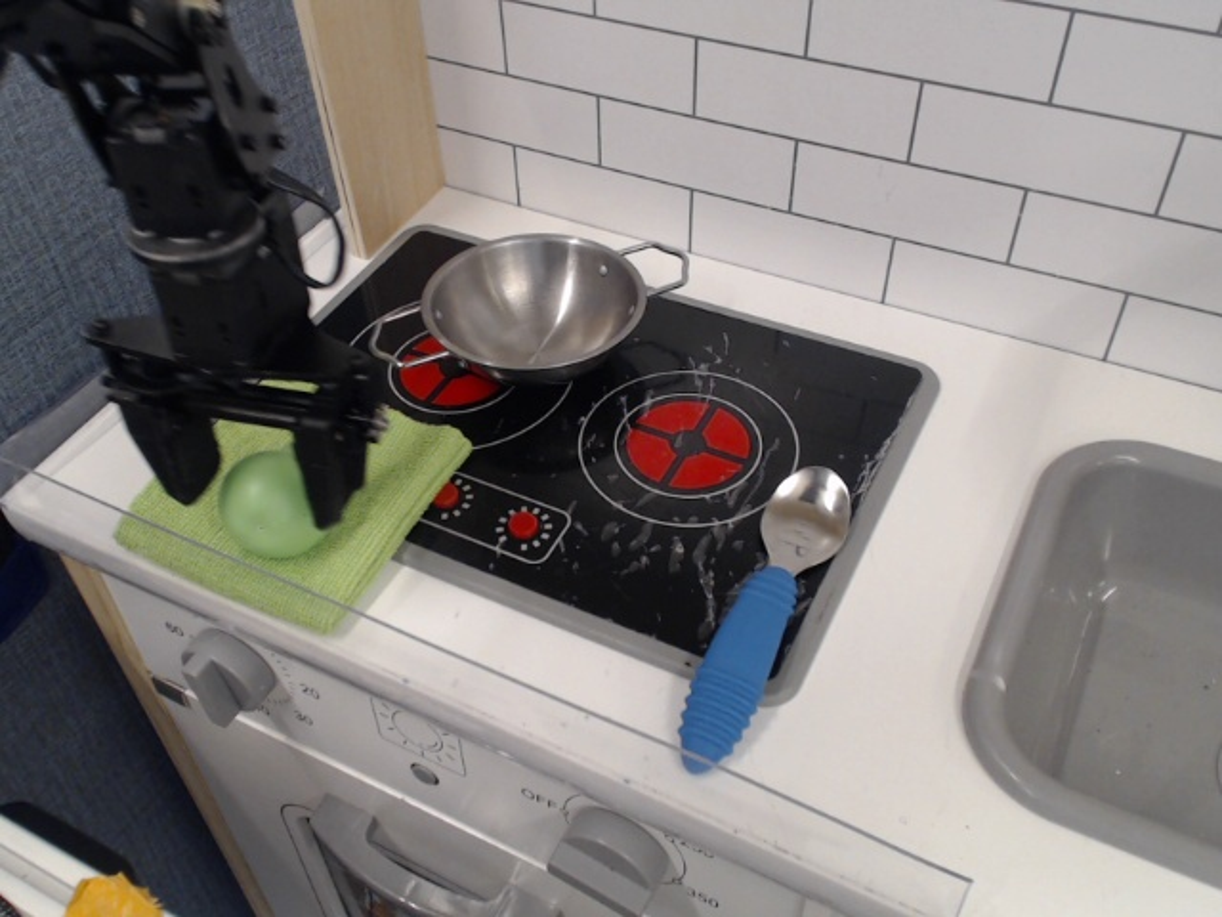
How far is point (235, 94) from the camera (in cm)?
33.4
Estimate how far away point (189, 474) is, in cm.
41.7
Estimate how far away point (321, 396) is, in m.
0.377
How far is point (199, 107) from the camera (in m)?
0.333
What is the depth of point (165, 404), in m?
0.396
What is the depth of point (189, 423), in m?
0.413
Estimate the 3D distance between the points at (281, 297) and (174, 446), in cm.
7.0
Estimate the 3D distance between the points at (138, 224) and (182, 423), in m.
0.093
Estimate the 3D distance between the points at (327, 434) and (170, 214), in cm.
8.2
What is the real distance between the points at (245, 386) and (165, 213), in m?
0.073
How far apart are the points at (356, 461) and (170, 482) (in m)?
0.065
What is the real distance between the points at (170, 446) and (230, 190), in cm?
10.4
